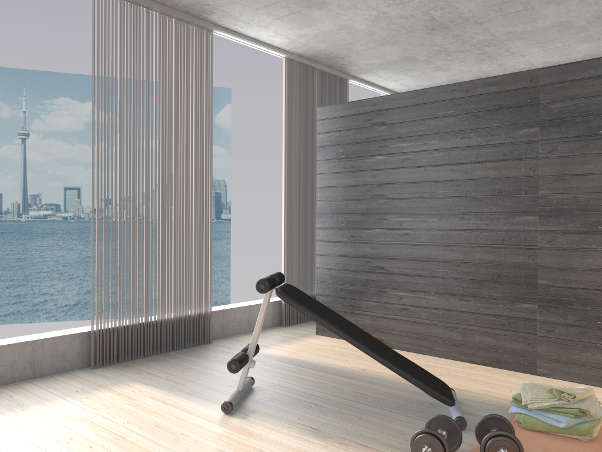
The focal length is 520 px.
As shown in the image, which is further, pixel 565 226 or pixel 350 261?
pixel 350 261

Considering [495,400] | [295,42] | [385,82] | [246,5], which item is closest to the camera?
[495,400]

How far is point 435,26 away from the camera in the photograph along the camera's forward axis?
454cm

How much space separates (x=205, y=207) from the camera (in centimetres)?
451

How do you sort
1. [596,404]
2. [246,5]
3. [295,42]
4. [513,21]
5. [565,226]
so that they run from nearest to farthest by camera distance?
[596,404], [565,226], [246,5], [513,21], [295,42]

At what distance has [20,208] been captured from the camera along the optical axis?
3015cm

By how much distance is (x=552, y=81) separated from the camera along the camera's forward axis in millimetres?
3578

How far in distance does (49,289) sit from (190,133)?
30007 millimetres

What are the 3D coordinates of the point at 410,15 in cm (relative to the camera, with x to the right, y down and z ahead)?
(90, -173, 429)

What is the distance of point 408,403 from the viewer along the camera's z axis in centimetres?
307

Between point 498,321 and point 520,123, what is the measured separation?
144 cm

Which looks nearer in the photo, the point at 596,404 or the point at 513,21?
the point at 596,404

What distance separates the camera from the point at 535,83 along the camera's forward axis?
3649 millimetres

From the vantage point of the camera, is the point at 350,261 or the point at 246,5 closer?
the point at 246,5

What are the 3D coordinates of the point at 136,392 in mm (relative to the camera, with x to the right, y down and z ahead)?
(-1024, 1033, 3248)

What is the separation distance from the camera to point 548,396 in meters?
2.74

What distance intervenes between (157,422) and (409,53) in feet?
13.7

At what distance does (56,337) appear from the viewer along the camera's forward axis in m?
3.62

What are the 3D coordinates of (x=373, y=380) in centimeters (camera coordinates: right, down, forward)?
(49, 104, 352)

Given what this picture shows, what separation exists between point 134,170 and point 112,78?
684 mm

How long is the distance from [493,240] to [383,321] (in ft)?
3.84

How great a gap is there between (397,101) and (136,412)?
3.07m

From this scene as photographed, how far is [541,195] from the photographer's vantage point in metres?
3.63
